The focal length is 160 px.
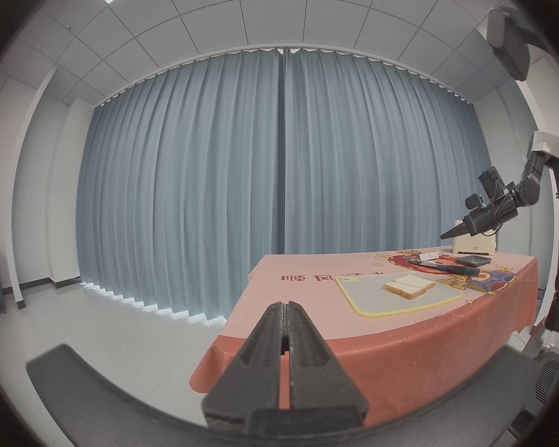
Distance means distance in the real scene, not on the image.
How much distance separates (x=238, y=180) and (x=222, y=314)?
116.8cm

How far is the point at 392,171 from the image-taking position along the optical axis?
114.3cm

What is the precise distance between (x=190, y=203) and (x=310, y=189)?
3.226 feet

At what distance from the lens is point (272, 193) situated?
3.841 ft

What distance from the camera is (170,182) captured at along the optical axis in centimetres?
121.6

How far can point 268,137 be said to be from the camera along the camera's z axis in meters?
1.167

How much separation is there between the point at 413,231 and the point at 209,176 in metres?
1.793

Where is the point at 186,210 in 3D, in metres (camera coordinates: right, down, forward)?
(-0.784, -0.108, 1.223)

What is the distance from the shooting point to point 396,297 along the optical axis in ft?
0.845

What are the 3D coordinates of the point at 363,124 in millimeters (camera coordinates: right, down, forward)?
(728, -853, 1140)

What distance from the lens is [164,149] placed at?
119.7 centimetres

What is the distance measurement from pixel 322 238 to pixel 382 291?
34.74 inches

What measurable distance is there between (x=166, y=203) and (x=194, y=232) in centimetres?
39.0

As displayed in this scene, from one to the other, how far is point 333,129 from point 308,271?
1.180 m

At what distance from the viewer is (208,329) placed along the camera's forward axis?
1137mm

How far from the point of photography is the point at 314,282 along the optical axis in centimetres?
38.9

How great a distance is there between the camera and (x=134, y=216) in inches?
48.02

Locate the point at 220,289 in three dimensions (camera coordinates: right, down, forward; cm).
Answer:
(-48.8, 55.6, 123.5)
